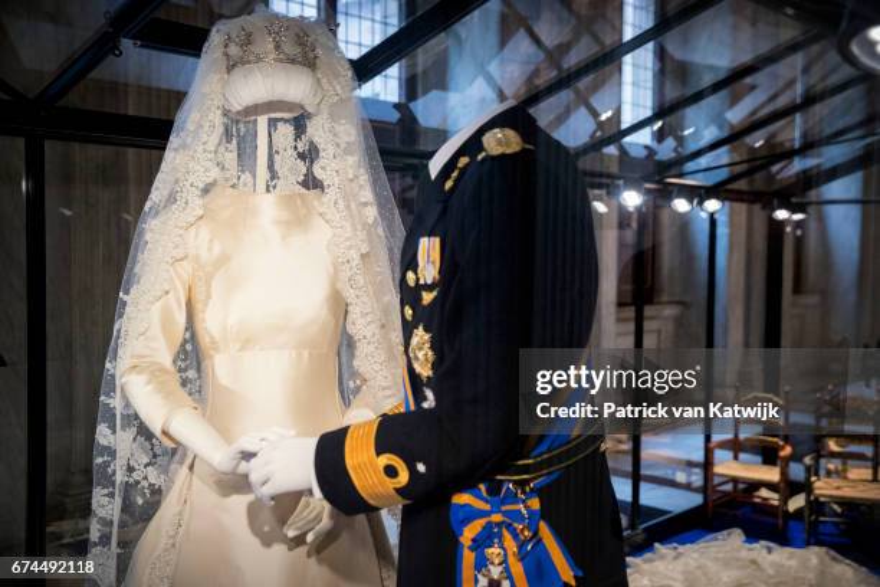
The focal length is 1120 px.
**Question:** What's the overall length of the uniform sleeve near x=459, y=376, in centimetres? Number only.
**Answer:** 60.6

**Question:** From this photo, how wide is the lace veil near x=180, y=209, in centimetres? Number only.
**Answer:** 61.9

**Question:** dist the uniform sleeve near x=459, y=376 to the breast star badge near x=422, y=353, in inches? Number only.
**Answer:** 4.4

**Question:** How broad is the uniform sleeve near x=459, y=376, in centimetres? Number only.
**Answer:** 17.5

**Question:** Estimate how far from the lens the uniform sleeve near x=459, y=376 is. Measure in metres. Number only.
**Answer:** 1.782

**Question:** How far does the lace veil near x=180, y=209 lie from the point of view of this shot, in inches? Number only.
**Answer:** 92.2

